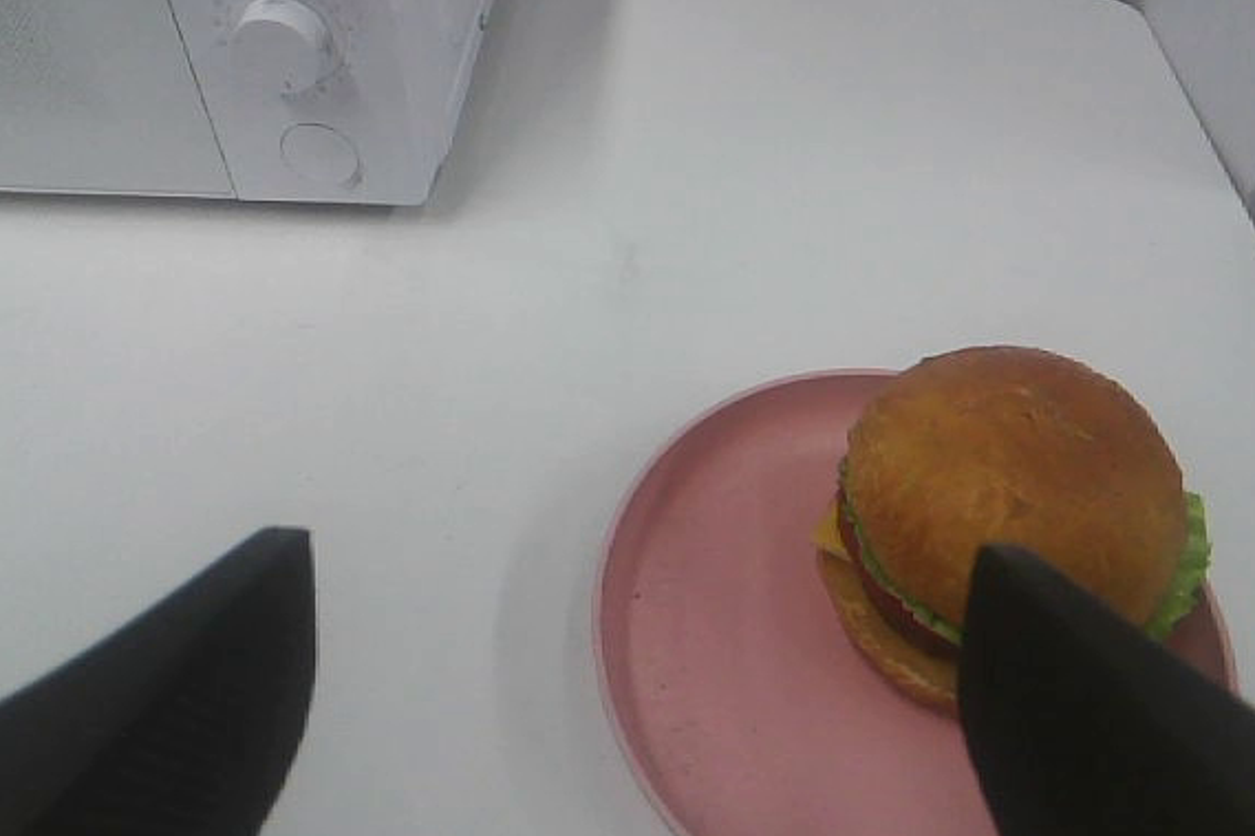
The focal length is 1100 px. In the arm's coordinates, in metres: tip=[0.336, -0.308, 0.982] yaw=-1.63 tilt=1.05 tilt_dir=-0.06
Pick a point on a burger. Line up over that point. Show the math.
Burger: pixel (1015, 519)
Going straight down, the gripper lands: below the image
Error right in the image ≈ 0.104 m
Error up in the image ≈ 0.100 m
Image right, in the arm's axes = (cos(yaw), sin(yaw)) = (cos(-1.63), sin(-1.63)) = (-0.059, -0.998)
Image up, in the arm's axes = (-sin(yaw), cos(yaw)) = (0.998, -0.059)
Move = error right · image right + error up · image up = 0.104 · (-0.059, -0.998) + 0.100 · (0.998, -0.059) = (0.094, -0.110) m
New position = tip + move = (0.336, -0.308) + (0.094, -0.110) = (0.430, -0.418) m
Distance to move = √(0.094² + (-0.110)²) = 0.145 m
Lined up to begin with (within 0.02 m)? 0.145 ≥ 0.02, so no
